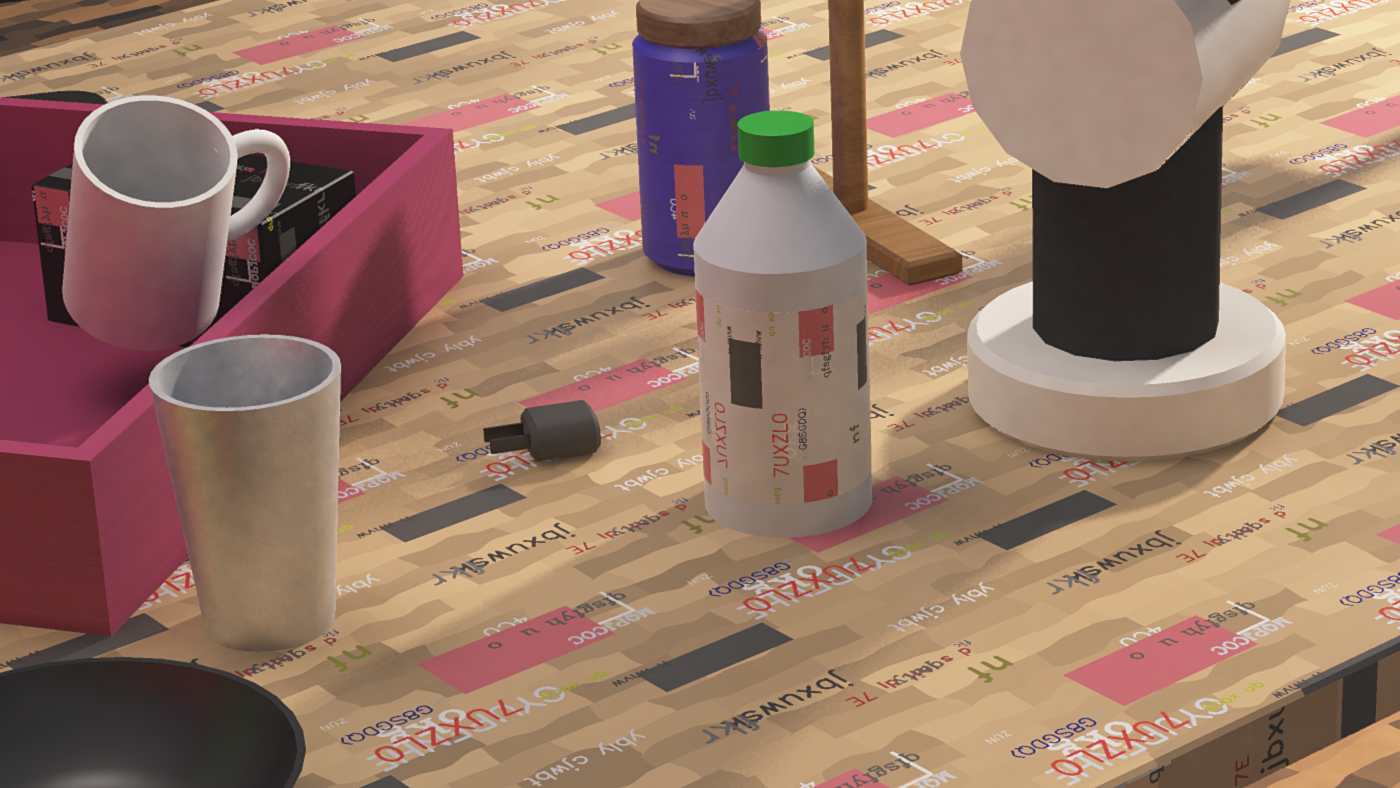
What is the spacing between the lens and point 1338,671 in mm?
1317

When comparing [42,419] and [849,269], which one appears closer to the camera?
[849,269]

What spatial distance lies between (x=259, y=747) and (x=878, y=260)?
54.4 centimetres

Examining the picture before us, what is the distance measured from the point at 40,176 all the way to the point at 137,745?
54.6 centimetres

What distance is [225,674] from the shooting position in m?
1.267

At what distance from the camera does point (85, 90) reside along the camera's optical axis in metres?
1.992

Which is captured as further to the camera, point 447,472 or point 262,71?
point 262,71

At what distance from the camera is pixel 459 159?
6.113 ft

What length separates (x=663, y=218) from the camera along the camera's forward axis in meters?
1.688

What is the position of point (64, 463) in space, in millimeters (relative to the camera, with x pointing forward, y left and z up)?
(1357, 242, -26)

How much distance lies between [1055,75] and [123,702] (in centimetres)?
45.5

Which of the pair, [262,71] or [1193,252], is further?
[262,71]

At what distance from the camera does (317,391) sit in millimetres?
1327

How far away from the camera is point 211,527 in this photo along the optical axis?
1342 mm

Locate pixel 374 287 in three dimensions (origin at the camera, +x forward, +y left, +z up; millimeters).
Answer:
(1607, 147, 48)

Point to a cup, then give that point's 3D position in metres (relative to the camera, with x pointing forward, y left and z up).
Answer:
(255,483), at (1.329, 0.166, -0.033)

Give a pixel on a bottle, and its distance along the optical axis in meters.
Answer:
[783, 343], 1.404 meters

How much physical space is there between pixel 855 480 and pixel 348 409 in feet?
0.838

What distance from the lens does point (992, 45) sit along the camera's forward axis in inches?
57.07
